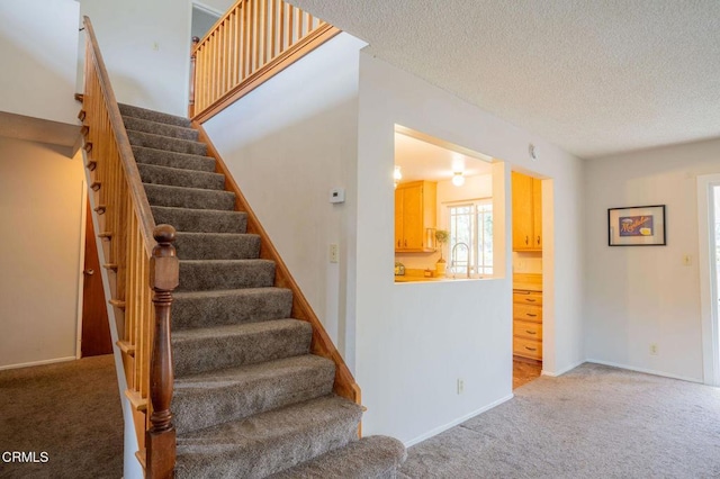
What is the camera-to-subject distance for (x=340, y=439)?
6.64ft

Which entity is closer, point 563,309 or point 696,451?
point 696,451

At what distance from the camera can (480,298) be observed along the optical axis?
10.4ft

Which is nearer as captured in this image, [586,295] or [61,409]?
[61,409]

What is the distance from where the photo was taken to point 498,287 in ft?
11.0

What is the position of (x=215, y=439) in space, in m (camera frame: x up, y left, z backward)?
(-0.88, 0.64, -1.71)

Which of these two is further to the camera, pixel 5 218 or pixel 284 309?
pixel 5 218

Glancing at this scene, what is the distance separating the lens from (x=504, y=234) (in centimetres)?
343

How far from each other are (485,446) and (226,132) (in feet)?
11.5

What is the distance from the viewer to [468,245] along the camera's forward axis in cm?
573

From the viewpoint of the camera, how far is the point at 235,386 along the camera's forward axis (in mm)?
1922

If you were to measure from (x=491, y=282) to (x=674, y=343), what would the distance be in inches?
98.0

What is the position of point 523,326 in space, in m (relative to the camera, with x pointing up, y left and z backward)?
(-1.05, -1.97, -4.68)

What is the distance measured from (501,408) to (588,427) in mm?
627

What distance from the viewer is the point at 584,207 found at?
15.8 feet

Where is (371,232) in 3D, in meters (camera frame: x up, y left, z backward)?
(0.04, -0.07, -2.33)

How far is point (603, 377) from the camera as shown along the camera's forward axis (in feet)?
13.5

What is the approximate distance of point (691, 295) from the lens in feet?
13.2

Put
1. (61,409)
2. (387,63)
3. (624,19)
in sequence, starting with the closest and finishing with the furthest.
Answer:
(624,19) → (387,63) → (61,409)

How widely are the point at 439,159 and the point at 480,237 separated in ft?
5.38

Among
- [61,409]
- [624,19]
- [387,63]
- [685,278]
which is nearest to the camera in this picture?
[624,19]

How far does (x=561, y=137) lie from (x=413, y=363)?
290cm

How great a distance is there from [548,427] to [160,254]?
289 cm
